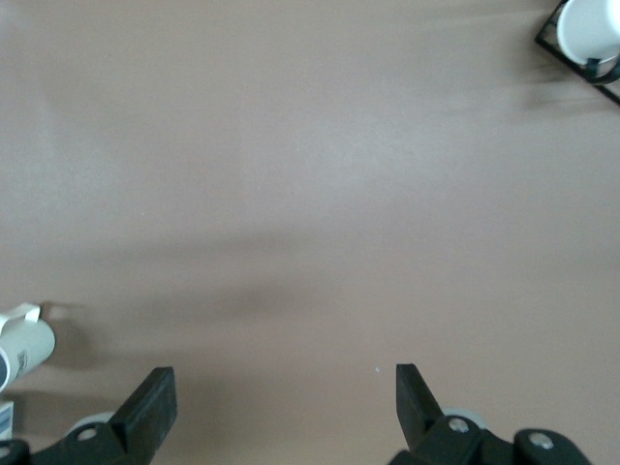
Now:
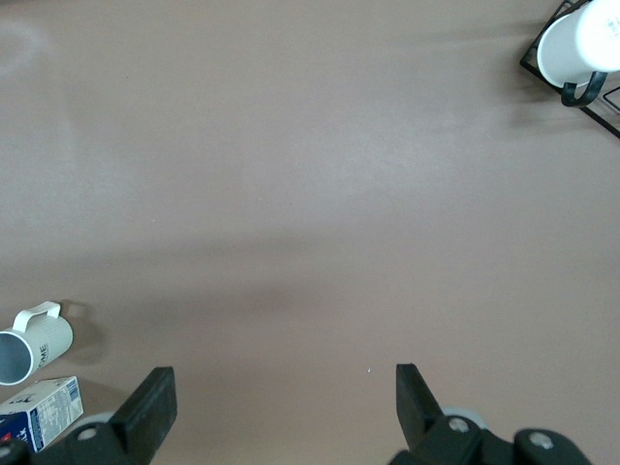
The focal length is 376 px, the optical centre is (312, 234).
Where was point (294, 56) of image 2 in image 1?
[294, 33]
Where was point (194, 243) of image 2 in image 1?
[187, 237]
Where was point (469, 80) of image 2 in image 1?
[481, 59]
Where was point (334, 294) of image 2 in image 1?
[340, 290]
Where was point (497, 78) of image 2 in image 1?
[511, 57]
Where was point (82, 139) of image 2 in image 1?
[61, 125]
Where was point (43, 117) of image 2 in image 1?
[15, 100]
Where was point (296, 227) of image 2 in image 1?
[298, 218]
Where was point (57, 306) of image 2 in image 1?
[37, 308]
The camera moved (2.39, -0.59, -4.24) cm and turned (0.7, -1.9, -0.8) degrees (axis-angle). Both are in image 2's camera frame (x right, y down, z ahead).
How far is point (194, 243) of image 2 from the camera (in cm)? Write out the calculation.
In image 1: (187, 237)
Lens distortion: small
With the camera's turn undone = (187, 237) rotated by (-0.7, 1.9, 0.8) degrees = (201, 240)
Parallax in x = 201 - 194 = 7 px, too small to triangulate
Depth ≈ 61.5 cm
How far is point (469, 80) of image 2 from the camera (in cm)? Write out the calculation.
In image 1: (481, 59)
Lens distortion: small
With the camera's turn undone = (481, 59) rotated by (-0.7, 1.9, 0.8) degrees = (498, 64)
Parallax in x = 498 - 469 = 29 px
Pixels from centre = 498 - 312 = 186 px
Depth = (focal length · move right - pixels from centre · move ahead) / parallax = (376 · 2.39 - 186 · (-4.24)) / 29 = (898.64 - (-788.64)) / 29 = 1687.28 / 29 = 58.2 cm
